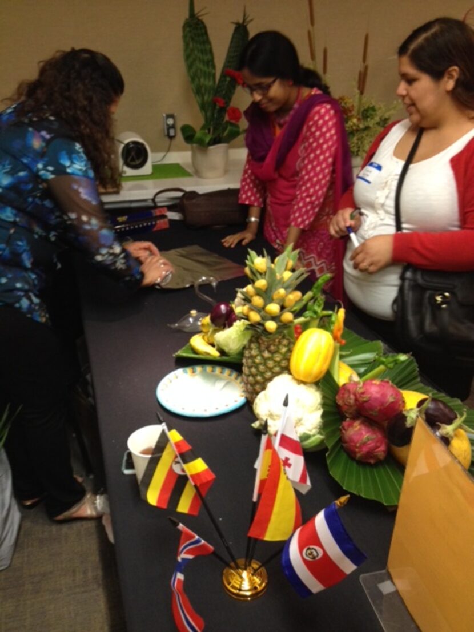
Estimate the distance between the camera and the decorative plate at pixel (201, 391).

It's roughly 5.6 feet from the lens.

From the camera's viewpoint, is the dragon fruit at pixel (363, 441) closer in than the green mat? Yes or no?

yes

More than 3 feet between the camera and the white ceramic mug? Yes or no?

yes

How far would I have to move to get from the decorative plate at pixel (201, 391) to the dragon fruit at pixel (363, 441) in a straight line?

Estimated: 1.5 feet.

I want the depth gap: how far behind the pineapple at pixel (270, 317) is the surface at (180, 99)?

My estimate is 6.6 feet.

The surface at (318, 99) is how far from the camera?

Approximately 7.8 feet.

